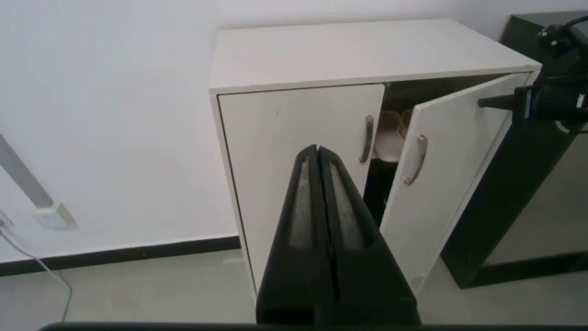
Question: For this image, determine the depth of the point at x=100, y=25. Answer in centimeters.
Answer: About 67.6 cm from the camera.

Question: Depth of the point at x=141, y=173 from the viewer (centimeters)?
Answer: It's roughly 95.5 cm from the lens.

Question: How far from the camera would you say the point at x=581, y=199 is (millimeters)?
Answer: Somewhere near 842 mm.

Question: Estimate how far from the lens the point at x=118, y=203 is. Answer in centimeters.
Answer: That's 102.6 cm.

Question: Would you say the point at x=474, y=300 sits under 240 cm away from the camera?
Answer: yes

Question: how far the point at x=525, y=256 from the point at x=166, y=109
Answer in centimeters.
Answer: 126.9 cm or so.

